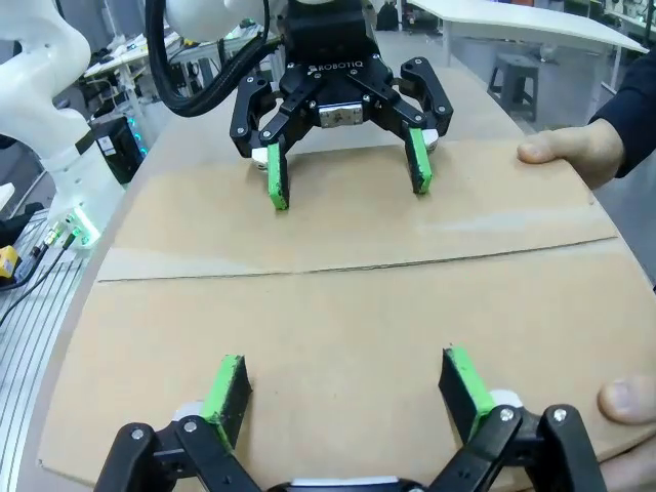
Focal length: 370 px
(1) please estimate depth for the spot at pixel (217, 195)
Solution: 25.2cm.
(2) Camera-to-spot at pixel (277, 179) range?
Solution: 22.6cm.
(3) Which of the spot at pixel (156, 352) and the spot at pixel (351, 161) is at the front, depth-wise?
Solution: The spot at pixel (156, 352).
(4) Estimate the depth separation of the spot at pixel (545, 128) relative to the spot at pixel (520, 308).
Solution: 184.7cm.
